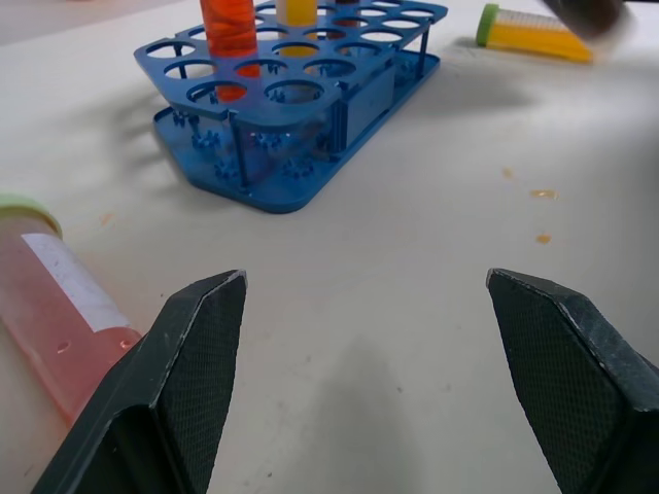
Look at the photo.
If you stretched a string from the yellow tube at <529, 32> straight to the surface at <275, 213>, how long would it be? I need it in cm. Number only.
32.9
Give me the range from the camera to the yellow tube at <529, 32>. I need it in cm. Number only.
37.5
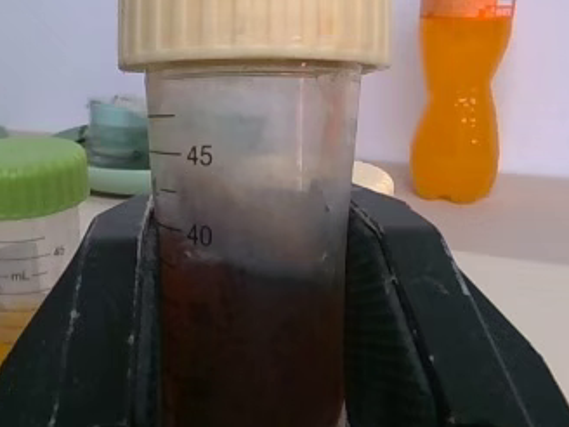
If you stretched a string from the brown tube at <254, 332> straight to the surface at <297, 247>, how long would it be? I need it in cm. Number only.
1.1
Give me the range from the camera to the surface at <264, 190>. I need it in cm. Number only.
7.8
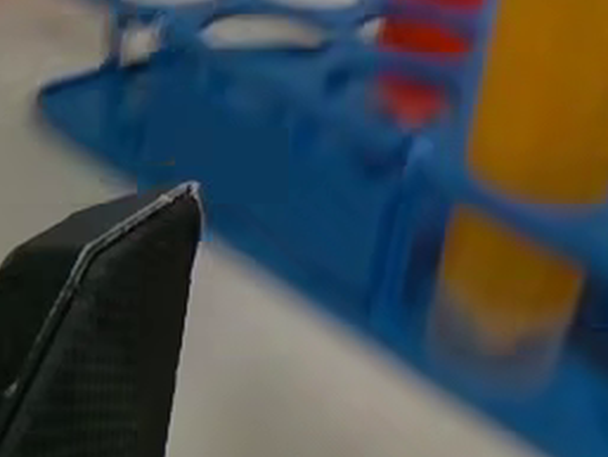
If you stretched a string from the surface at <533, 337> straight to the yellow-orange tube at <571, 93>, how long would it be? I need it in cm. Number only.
5.1
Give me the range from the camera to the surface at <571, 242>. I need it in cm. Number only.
15.6
